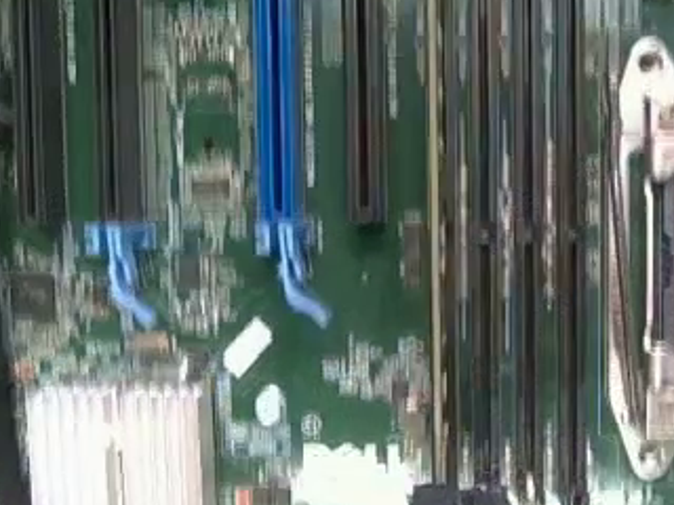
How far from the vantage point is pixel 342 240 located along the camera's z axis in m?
0.204

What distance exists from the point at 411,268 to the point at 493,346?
0.089 feet

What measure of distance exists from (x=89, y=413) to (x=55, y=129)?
71 mm

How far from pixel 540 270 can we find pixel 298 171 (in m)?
0.062

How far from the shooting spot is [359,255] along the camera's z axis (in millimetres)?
204

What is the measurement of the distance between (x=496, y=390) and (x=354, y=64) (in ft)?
0.278

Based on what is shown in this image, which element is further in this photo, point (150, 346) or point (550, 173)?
point (150, 346)

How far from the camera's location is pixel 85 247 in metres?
0.215

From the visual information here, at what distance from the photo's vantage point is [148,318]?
0.197 m

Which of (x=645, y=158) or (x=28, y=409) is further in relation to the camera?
(x=28, y=409)

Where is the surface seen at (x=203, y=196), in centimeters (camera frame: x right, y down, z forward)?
(-3.3, -1.4, 20.9)

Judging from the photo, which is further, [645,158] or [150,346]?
[150,346]

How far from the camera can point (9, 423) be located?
22.0cm

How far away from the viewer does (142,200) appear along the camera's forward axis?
0.693 feet

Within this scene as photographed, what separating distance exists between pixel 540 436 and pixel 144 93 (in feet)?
0.422

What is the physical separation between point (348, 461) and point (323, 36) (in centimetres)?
10.5

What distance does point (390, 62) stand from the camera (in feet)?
0.651

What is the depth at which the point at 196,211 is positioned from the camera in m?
0.210

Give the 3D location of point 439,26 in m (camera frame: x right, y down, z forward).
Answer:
(0.024, -0.054, 0.194)

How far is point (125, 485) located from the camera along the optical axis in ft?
0.677

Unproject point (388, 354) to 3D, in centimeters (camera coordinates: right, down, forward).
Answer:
(1.3, 2.5, 20.4)
